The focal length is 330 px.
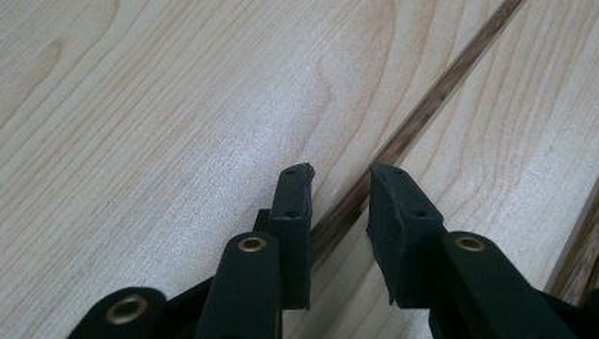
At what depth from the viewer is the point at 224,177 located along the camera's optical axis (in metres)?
0.122

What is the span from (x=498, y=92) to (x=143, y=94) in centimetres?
14.1

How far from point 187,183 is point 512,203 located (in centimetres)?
11.6

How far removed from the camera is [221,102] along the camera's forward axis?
132 mm

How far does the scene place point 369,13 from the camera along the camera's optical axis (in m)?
0.143

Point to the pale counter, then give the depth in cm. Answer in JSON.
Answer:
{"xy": [150, 118], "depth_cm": 13.0}

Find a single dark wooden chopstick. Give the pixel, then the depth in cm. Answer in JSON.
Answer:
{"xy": [434, 95], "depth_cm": 13.0}

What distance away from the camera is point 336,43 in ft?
0.455

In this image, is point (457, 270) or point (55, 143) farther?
point (55, 143)

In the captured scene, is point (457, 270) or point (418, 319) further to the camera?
point (418, 319)

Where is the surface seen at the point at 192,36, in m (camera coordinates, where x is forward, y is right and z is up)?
(0.142, -0.045, 0.056)

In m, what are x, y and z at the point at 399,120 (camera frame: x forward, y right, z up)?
(0.127, 0.038, 0.019)

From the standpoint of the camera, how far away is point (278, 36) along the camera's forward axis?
141 mm

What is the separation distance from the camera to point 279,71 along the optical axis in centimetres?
13.5

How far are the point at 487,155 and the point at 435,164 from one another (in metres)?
0.020

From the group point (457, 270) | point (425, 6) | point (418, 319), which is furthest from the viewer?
point (425, 6)

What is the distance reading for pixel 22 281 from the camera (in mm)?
109

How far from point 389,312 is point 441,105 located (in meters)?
0.079

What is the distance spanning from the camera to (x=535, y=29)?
139mm
